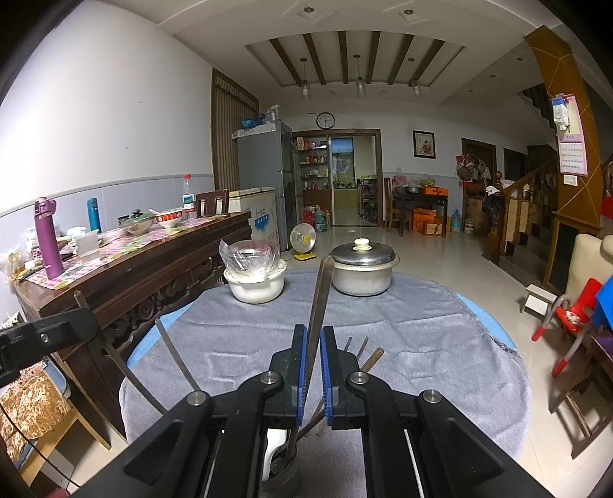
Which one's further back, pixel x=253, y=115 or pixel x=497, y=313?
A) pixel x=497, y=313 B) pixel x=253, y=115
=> B)
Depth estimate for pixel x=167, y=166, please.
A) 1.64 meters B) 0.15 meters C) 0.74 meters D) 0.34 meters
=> A)
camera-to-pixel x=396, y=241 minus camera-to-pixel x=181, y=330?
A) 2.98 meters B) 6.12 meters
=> A)
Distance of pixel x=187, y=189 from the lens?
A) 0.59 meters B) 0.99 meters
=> B)
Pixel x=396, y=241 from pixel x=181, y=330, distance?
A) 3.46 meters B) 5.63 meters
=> A)
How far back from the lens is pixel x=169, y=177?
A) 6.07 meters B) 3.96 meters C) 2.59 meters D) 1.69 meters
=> D)
